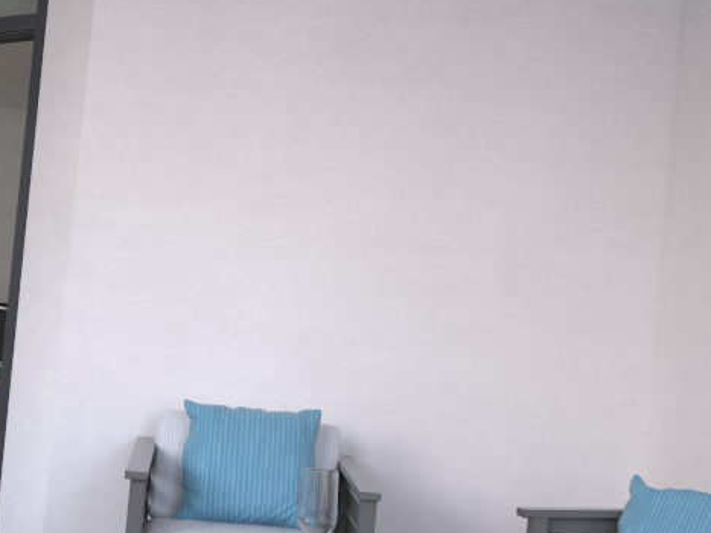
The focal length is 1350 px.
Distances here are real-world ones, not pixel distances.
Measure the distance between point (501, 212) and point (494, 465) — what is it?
972 mm

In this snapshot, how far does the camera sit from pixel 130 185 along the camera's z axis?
4995 mm

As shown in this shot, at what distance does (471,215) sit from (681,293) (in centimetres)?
84

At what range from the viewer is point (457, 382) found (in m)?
5.21

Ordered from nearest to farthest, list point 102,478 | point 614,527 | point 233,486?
point 614,527 → point 233,486 → point 102,478

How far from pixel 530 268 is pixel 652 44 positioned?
3.33 feet

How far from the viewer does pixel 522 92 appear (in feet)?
17.5

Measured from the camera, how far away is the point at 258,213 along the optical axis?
200 inches

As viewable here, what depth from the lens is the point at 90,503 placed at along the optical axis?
16.1 ft

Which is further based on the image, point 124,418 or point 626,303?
point 626,303

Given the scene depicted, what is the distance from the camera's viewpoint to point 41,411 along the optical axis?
16.2 feet

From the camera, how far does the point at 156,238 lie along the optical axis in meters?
5.01

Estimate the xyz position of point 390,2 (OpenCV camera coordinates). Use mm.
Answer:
(130, -1013, 5237)

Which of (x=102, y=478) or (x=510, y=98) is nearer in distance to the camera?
(x=102, y=478)

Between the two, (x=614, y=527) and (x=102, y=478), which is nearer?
(x=614, y=527)

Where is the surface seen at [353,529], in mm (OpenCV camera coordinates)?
(-6, 892, 4582)

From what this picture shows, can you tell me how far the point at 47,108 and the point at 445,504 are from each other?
7.02 ft

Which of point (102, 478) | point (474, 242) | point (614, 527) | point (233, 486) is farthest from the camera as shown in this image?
point (474, 242)

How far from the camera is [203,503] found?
4484 millimetres

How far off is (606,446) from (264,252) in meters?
1.53

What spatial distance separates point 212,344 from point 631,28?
2063 millimetres

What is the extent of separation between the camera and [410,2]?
5.25 m

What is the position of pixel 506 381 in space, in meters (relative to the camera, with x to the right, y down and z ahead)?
(0.58, 0.44, 5.26)
